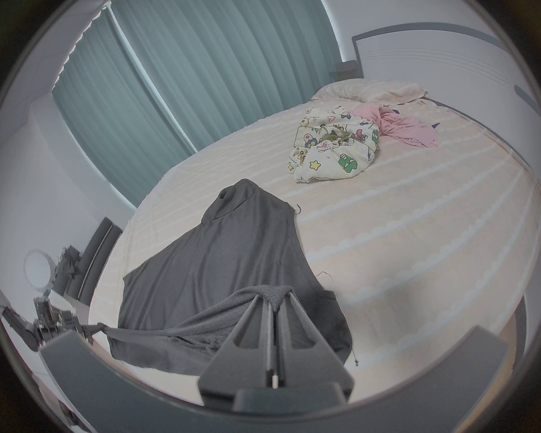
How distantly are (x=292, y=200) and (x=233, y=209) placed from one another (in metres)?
0.15

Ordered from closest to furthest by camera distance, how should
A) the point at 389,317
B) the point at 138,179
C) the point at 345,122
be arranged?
1. the point at 389,317
2. the point at 345,122
3. the point at 138,179

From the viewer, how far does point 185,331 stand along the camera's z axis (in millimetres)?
174

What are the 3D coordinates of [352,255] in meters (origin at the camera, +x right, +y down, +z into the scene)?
(0.119, 0.056, 0.193)

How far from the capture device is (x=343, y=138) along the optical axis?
1.048ft

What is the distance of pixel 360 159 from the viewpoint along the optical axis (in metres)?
0.27

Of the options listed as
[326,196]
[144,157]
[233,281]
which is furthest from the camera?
[144,157]

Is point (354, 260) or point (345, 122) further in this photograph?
point (345, 122)

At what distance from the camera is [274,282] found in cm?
20.8

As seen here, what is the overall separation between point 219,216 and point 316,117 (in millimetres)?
377

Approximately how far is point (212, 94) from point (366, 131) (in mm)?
1500

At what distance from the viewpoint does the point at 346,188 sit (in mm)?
275

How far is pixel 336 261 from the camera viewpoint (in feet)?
0.65

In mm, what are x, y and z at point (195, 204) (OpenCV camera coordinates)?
(-268, -42, 487)

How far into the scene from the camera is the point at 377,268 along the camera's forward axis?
16.6 cm

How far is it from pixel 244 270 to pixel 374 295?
199 millimetres

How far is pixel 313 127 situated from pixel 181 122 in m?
1.59

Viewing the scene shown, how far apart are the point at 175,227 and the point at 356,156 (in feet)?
1.84

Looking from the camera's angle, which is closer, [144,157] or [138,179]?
[144,157]

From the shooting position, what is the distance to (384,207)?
21.5 cm

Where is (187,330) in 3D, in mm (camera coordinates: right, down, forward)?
(-129, 177, 173)

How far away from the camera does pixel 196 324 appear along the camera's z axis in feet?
0.57

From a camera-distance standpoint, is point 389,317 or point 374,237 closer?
point 389,317
